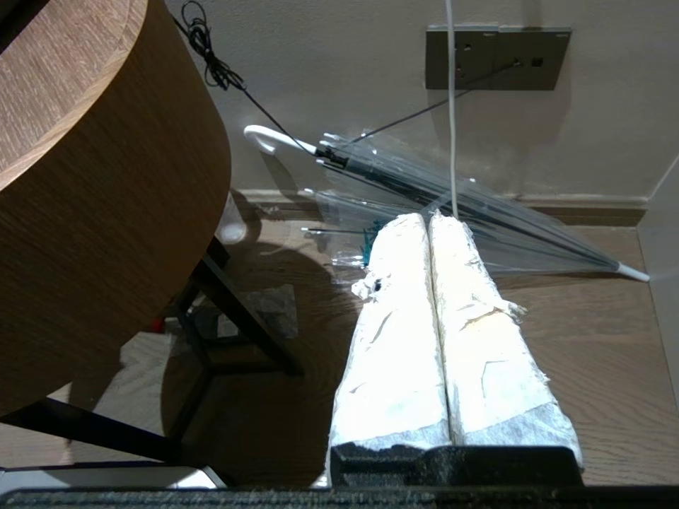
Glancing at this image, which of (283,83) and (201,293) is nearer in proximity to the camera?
(283,83)

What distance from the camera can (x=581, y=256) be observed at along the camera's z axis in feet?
2.431

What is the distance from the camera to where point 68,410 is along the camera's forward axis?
495 millimetres

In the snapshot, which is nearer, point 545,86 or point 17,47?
point 17,47

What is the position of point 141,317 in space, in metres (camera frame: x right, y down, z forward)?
(-0.146, 0.046, 0.351)

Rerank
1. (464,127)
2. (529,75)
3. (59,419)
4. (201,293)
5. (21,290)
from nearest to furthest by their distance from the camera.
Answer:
1. (21,290)
2. (59,419)
3. (529,75)
4. (464,127)
5. (201,293)

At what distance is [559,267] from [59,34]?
733mm

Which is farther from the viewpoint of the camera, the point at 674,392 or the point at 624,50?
the point at 674,392

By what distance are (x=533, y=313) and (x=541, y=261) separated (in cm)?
9.1

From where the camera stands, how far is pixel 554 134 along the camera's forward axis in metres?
0.664

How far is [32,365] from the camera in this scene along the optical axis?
0.311 metres

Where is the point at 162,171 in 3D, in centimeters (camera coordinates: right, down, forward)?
(-11.9, -5.6, 32.0)

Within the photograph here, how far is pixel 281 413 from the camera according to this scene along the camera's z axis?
2.476ft

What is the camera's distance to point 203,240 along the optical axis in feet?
1.251

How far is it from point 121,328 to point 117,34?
0.197 meters

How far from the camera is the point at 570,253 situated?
0.741 m

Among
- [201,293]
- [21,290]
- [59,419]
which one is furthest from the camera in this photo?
[201,293]

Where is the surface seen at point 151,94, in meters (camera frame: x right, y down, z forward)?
(-0.118, -0.102, 0.300)

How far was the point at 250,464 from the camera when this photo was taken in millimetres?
725

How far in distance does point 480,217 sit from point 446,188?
72mm

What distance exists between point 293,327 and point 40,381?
0.511 m

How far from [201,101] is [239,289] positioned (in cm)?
54.2

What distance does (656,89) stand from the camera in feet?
1.854
